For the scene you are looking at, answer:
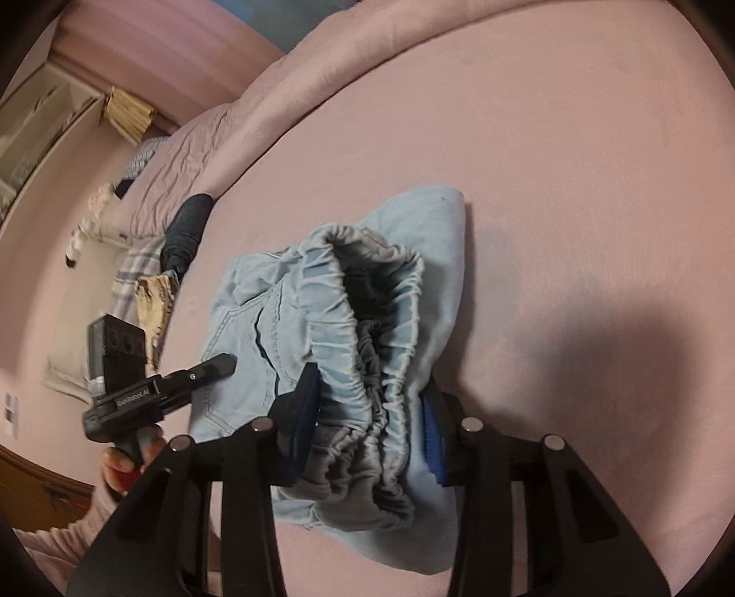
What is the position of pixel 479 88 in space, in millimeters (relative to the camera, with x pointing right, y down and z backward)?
(102, -197, -189)

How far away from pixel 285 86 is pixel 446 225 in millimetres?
518

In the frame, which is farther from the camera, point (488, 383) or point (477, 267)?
point (477, 267)

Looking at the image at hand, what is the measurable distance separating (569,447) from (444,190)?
13.1 centimetres

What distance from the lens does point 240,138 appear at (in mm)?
511

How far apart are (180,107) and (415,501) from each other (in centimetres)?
190.1

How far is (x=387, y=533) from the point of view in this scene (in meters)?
0.098

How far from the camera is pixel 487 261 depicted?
0.440 ft

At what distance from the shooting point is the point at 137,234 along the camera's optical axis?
0.829 m

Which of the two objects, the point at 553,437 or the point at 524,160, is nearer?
the point at 553,437

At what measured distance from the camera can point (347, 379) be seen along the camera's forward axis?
10.0cm

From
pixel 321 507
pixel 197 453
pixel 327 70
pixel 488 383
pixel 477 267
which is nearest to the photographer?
pixel 197 453

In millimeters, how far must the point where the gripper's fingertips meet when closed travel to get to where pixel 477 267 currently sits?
78

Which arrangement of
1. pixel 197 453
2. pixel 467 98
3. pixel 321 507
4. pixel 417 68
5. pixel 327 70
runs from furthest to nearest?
pixel 327 70, pixel 417 68, pixel 467 98, pixel 321 507, pixel 197 453

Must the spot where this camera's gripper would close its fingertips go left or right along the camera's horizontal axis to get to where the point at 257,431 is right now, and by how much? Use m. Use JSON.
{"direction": "left", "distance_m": 0.033}

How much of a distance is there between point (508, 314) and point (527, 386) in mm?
34

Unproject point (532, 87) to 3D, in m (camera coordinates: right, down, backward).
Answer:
(0.134, -0.177, -0.151)

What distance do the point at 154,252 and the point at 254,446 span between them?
3.250 feet

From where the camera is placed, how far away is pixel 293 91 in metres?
0.411

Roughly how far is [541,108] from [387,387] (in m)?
0.214

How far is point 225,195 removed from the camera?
24.33 inches

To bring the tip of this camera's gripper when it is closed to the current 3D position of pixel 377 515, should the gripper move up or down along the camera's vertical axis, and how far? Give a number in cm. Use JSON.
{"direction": "down", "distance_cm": 4.4}

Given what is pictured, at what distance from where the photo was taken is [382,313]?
0.117 m

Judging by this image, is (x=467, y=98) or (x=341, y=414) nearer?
(x=341, y=414)

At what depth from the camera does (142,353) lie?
22.7cm

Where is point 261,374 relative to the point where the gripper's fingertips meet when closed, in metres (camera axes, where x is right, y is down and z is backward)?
(-0.070, 0.009, -0.042)

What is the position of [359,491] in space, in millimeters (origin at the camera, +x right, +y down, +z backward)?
(-3, 71, -90)
